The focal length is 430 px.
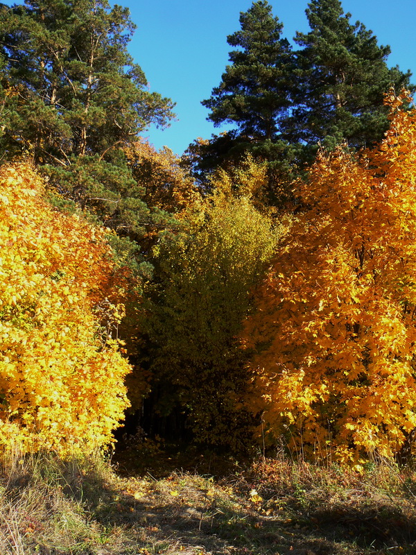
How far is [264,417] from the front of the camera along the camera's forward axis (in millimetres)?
7871

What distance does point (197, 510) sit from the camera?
552cm

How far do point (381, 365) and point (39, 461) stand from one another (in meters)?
5.10

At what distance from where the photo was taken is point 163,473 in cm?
1050

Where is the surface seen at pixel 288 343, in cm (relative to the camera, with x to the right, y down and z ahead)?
(145, 119, 767)

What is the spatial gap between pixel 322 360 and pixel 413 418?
173cm

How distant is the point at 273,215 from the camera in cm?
2189

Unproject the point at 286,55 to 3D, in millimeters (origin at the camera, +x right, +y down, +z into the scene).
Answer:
(4688, -13239, 25422)

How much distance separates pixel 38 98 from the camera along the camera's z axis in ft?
54.3

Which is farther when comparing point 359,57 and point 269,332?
point 359,57

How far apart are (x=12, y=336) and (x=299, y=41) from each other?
2384 cm

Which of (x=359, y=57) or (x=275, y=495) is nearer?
(x=275, y=495)

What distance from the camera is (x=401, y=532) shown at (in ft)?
14.4

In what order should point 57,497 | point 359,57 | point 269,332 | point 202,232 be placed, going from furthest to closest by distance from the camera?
point 359,57, point 202,232, point 269,332, point 57,497

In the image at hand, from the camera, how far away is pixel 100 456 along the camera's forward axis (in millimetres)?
7086

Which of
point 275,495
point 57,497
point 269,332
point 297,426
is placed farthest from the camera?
point 269,332

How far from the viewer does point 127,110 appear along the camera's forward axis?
58.7ft

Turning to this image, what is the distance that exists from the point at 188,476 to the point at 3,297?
4258mm

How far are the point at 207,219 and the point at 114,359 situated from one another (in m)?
13.2

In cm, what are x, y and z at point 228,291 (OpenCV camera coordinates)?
(62, 43, 1294)

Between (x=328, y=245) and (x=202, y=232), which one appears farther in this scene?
(x=202, y=232)

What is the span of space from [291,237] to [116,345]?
430 cm

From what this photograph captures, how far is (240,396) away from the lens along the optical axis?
1142 cm
